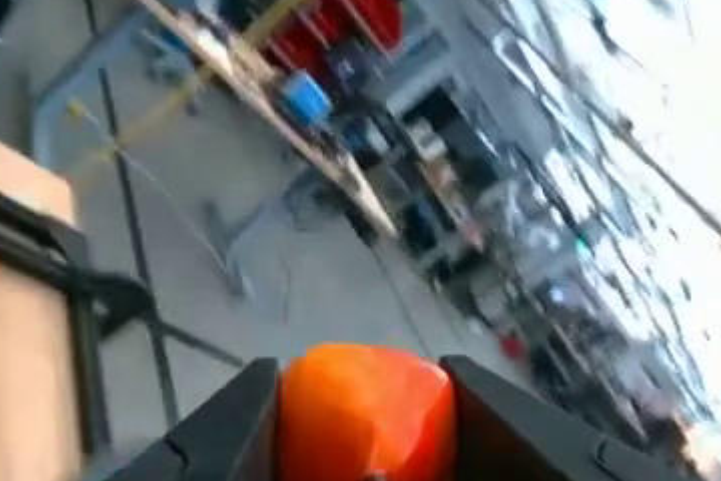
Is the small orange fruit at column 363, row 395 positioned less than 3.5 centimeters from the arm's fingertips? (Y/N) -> Y
